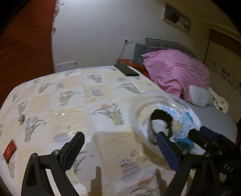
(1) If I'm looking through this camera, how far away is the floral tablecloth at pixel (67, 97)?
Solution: 25.4 centimetres.
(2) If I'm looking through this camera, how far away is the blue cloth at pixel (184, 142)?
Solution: 14.8 centimetres.
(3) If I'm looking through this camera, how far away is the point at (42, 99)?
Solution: 22.9 centimetres.
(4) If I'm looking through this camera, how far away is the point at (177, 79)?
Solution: 85.0 centimetres.
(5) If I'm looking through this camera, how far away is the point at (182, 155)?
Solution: 6.1 centimetres.
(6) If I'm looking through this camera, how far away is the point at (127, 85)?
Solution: 35.3 centimetres.
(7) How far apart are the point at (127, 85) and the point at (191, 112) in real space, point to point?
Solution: 25.1 centimetres.
